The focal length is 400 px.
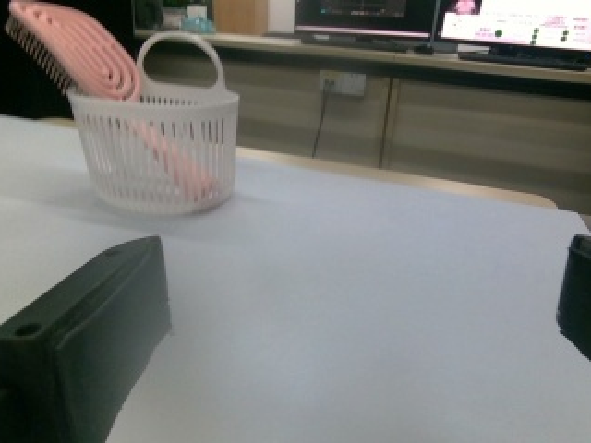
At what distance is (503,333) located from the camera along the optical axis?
222 millimetres

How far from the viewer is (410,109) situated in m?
1.439

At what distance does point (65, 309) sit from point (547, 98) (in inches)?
59.07

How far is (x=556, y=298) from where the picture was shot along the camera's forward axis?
0.823 feet

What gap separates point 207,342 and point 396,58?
4.444 ft

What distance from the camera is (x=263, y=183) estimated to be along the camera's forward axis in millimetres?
421

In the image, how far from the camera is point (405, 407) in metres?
0.179

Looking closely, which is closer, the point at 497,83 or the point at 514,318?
the point at 514,318

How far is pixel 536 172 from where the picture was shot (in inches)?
52.67

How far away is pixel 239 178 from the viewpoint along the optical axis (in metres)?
0.433

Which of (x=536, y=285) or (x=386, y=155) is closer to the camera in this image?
(x=536, y=285)

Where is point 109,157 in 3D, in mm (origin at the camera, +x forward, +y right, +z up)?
(328, -145, 50)

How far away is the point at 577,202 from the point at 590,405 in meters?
1.427

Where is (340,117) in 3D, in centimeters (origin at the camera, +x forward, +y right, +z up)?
(153.3, 17.7, 40.1)

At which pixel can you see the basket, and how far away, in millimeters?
(157, 154), 318 millimeters

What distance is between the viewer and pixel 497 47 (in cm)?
151.6

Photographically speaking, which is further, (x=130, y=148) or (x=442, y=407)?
(x=130, y=148)

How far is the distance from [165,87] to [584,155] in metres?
1.387
